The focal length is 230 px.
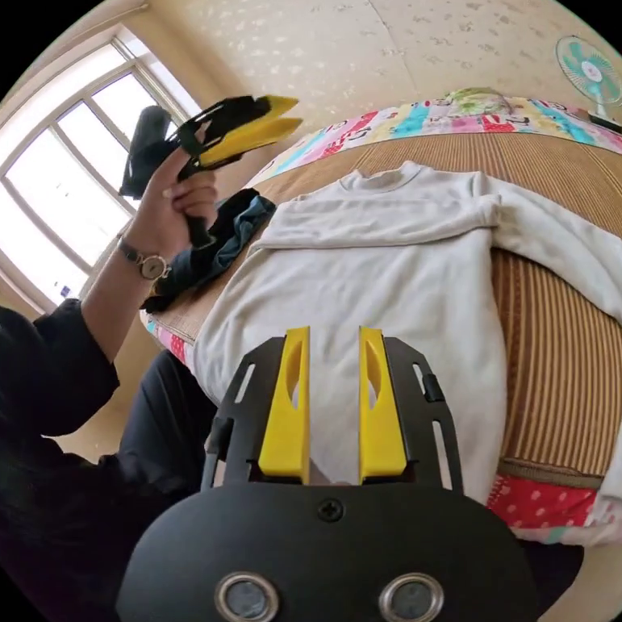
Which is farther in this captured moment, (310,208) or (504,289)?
(310,208)

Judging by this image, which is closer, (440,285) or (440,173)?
(440,285)

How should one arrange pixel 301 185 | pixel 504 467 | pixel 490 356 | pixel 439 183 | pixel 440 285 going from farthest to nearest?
pixel 301 185, pixel 439 183, pixel 440 285, pixel 490 356, pixel 504 467

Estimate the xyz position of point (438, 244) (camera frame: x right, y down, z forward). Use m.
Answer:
(0.155, -0.085, 0.249)

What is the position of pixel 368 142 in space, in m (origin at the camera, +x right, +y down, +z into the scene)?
(0.188, -0.598, 0.669)

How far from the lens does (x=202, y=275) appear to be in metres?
0.524

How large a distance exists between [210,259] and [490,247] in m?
0.560

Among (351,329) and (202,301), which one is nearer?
(351,329)

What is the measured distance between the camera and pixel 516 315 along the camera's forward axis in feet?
0.546

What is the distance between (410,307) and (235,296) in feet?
0.951

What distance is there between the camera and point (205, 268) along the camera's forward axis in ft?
1.711

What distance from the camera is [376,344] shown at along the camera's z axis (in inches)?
4.07

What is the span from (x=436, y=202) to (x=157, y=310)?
2.617ft

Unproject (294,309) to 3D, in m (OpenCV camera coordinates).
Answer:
(-0.021, -0.002, 0.299)

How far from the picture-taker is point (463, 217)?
23.6 centimetres

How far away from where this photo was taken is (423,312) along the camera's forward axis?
0.207 metres

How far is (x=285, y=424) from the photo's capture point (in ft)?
0.226

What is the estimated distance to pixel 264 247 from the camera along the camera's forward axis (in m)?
0.426

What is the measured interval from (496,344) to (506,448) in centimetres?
8.9

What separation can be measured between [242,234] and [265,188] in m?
0.452

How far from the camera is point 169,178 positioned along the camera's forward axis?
0.200 metres

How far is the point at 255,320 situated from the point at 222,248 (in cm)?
31.0

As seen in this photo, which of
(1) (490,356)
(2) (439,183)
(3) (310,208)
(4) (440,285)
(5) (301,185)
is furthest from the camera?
(5) (301,185)
